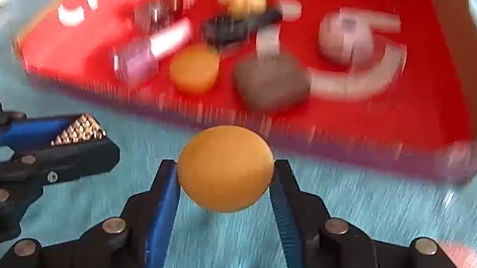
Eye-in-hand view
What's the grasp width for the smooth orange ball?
Maybe 1.3 in.
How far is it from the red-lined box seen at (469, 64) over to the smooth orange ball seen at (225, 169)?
6.6 in
